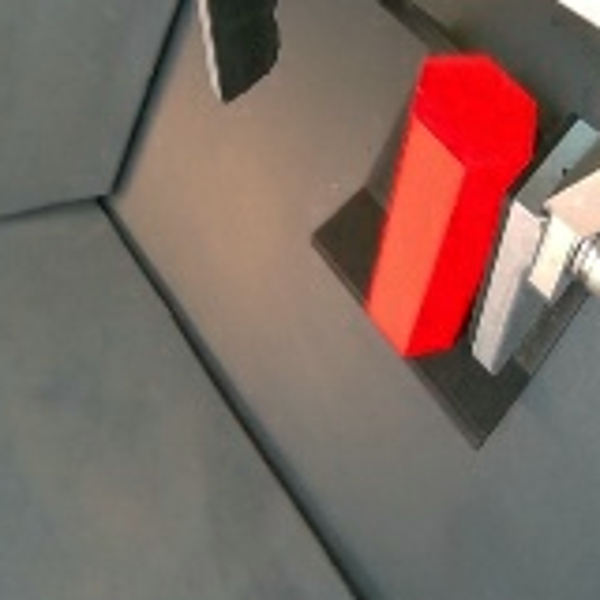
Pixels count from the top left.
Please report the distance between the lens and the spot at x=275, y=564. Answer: Roughly 35.9 centimeters
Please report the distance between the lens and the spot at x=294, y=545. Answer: Roughly 36.2 centimeters
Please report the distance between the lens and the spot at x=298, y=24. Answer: Roughly 35.2 centimeters
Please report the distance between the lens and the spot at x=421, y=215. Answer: Roughly 23.0 centimeters
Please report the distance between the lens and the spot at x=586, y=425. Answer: Roughly 27.7 centimeters
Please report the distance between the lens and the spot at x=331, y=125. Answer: Roughly 34.5 centimeters
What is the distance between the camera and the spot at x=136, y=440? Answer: Roughly 39.2 centimeters
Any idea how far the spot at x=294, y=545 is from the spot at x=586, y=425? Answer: Roughly 17.9 centimeters
